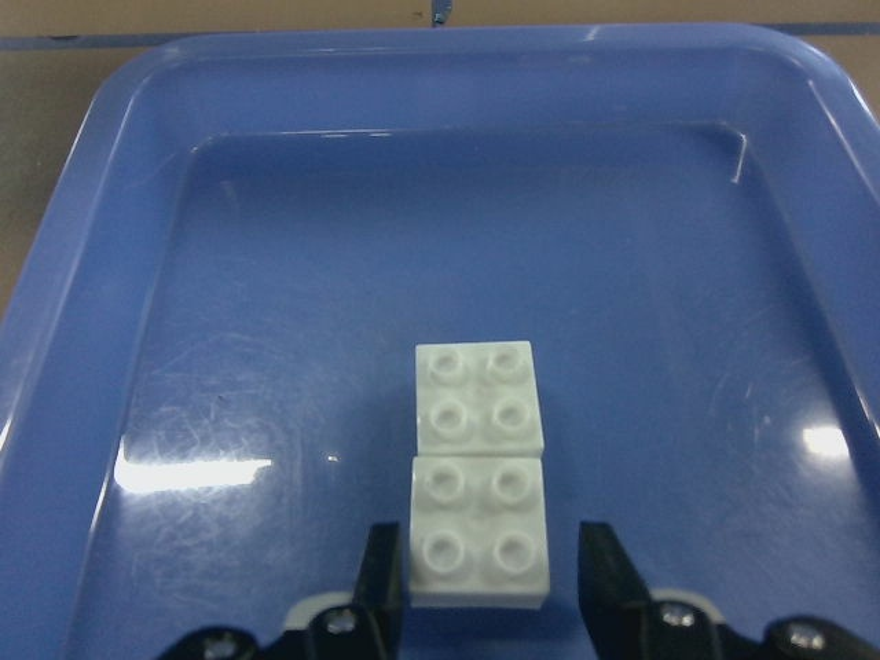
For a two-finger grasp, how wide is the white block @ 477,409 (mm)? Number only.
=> 31
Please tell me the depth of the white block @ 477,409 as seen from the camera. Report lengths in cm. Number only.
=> 16.6
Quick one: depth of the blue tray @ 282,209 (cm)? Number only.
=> 23.2
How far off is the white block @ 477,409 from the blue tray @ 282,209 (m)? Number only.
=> 0.114
